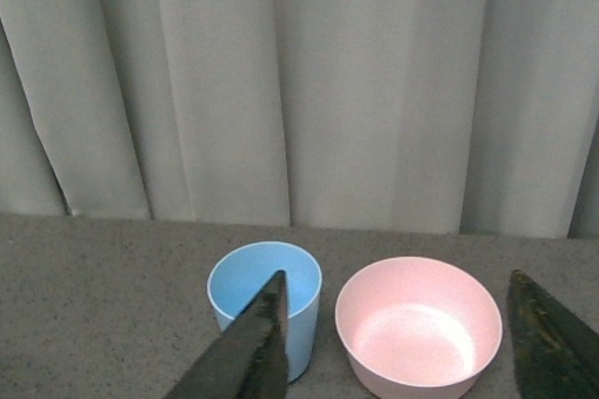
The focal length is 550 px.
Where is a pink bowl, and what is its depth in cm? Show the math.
Location: (417, 320)
Edge pixels: (360, 272), (472, 385)
Span in the image = sqrt((472 - 360)^2 + (385 - 272)^2) = 159 px
Real span ≈ 12.0 cm
Distance = focal length * real span / span in the image = 550 * 12.0 / 159 = 41.5 cm
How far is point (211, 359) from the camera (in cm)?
7.6
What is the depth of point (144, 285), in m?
0.482
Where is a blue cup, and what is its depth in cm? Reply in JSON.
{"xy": [246, 268], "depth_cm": 40.3}
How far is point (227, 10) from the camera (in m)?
0.423
